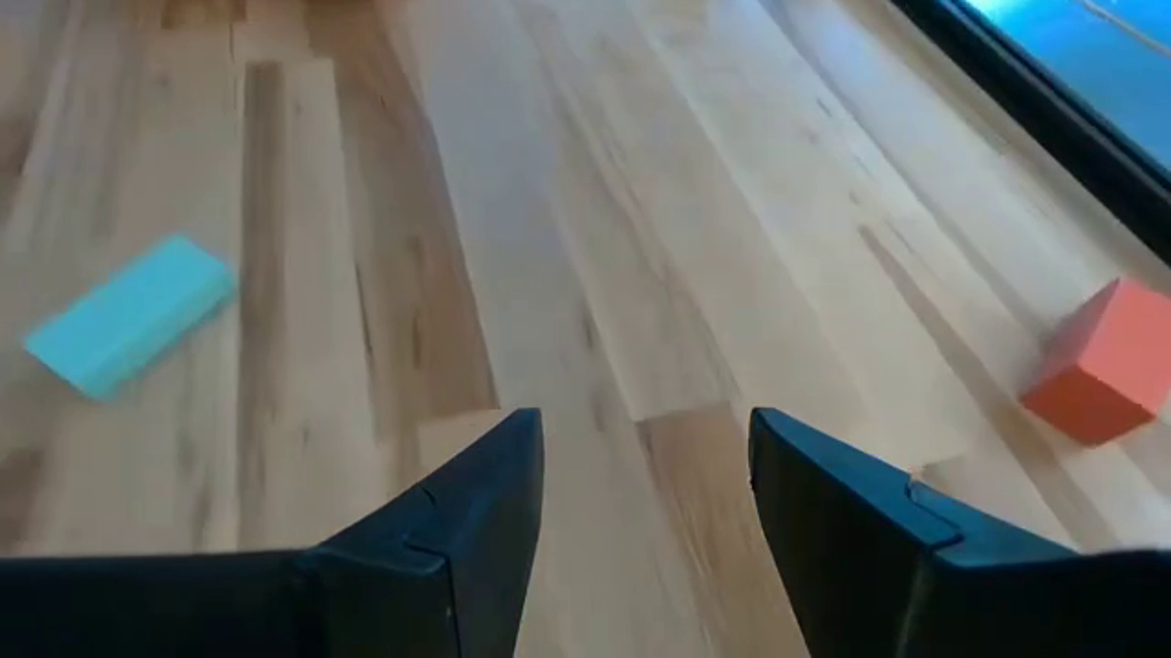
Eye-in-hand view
Input: I'm about to grab the light blue block located at column 136, row 313. How wide is it?
Output: The light blue block located at column 136, row 313: about 1.2 in.
Input: what is distance of the light blue block located at column 136, row 313 to the camera
Output: Looks like 8.2 in.
Input: Taking depth into account, what's the distance between the red block located at column 1100, row 390 and the light blue block located at column 136, row 313?
Output: ~13.4 in
